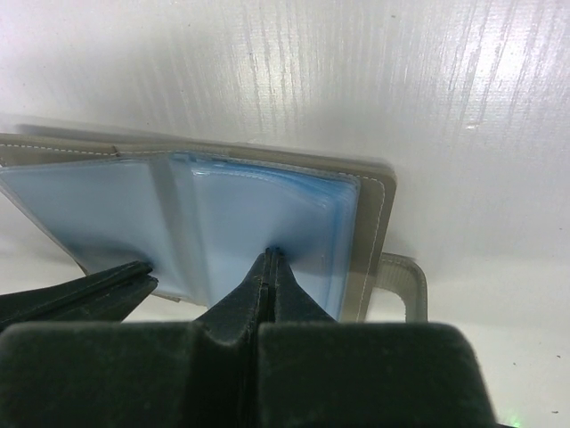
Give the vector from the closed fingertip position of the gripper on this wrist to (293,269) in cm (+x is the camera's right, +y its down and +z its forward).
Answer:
(0.9, 0.3, 0.2)

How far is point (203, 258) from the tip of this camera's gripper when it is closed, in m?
0.04

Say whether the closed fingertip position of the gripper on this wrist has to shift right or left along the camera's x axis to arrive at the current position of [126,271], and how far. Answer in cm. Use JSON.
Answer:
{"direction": "left", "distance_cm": 7.1}

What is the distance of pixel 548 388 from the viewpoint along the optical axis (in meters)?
0.17

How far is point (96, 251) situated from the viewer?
18.1 centimetres

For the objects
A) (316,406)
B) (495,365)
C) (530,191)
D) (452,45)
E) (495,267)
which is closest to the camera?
(316,406)

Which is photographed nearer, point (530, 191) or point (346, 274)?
point (530, 191)

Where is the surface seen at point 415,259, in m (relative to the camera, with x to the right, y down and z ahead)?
(0.050, 0.017, 0.137)

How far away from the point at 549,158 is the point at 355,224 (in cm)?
6.2

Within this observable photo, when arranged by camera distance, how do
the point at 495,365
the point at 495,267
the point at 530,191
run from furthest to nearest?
the point at 495,365, the point at 495,267, the point at 530,191

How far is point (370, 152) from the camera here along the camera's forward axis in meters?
0.11

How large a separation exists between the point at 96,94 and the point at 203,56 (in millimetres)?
46

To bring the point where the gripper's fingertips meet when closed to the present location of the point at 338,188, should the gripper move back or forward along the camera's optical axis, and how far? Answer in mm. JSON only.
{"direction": "back", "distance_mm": 30}

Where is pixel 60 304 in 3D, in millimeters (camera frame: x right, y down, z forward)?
(-94, 37, 143)

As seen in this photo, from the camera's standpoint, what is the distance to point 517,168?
10.3 centimetres

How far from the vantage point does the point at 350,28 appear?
90 millimetres

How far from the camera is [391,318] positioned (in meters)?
0.17

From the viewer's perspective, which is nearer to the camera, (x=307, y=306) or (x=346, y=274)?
(x=307, y=306)

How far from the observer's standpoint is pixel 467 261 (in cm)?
13.1

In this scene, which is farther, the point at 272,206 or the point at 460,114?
the point at 272,206

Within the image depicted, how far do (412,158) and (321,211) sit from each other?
0.04 meters

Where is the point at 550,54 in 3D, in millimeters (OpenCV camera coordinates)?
(63, -39, 83)

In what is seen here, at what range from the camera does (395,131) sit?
105 mm

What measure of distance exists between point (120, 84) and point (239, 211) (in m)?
0.06

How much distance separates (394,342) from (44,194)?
0.586 feet

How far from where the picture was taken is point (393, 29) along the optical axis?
8.8 centimetres

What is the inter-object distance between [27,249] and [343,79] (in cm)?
20.9
